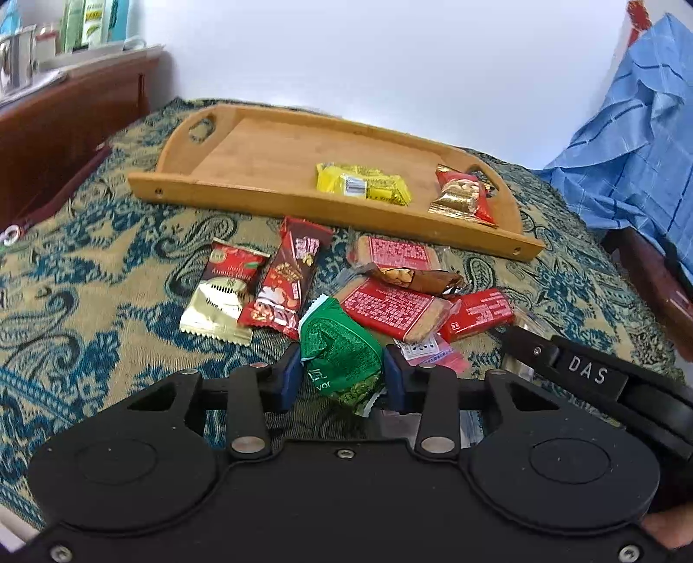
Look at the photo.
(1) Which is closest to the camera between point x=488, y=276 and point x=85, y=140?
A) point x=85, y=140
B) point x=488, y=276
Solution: B) point x=488, y=276
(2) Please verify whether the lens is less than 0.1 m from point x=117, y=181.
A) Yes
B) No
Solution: B) No
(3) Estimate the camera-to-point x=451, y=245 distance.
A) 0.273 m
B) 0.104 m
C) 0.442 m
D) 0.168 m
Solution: A) 0.273 m
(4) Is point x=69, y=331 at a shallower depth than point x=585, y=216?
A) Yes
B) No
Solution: A) Yes
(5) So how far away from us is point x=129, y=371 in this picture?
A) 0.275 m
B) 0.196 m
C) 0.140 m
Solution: C) 0.140 m
